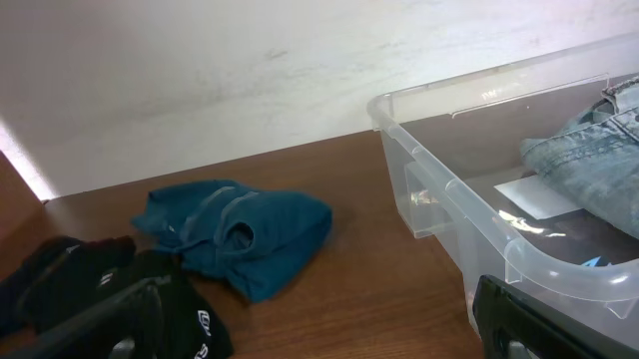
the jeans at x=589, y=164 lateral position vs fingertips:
right 0.26 meters
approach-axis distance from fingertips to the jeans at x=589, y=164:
0.22 meters
